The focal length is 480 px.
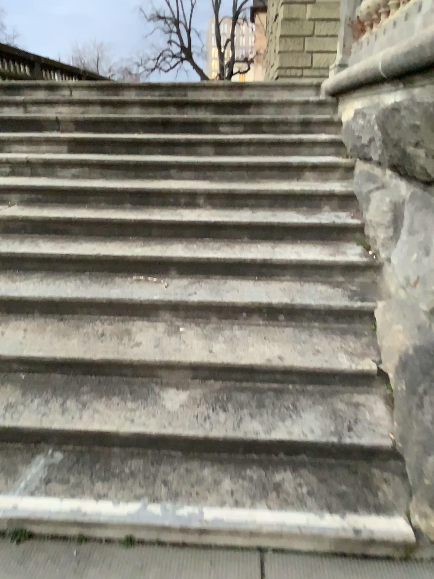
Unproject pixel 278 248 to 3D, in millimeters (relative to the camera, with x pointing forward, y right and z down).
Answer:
(2895, 375, -208)

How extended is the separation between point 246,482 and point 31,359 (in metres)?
1.13

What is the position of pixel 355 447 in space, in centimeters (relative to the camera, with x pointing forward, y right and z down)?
(190, 55, 65)

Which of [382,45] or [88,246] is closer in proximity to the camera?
[88,246]

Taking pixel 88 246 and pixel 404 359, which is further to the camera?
pixel 88 246

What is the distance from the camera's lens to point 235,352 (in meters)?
2.27

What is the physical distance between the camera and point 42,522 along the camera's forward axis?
1716 millimetres

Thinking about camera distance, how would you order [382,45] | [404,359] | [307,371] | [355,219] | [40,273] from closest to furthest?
[404,359], [307,371], [40,273], [355,219], [382,45]

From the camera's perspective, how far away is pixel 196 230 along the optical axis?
3072 mm

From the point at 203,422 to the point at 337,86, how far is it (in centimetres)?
278

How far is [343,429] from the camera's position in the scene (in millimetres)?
1967

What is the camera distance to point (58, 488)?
181cm

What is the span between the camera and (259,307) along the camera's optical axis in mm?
2539

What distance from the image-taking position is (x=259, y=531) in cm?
162

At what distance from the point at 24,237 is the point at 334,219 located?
6.41ft

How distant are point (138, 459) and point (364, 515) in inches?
35.2

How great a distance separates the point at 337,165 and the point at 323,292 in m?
1.41

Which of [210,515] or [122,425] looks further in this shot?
[122,425]

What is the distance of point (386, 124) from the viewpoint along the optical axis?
6.47 ft

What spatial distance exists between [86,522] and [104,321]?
1.05 m

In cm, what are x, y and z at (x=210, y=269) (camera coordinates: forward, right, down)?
(281, -3, -8)

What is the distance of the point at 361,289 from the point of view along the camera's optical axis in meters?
2.61

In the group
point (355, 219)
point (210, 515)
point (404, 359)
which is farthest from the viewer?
point (355, 219)
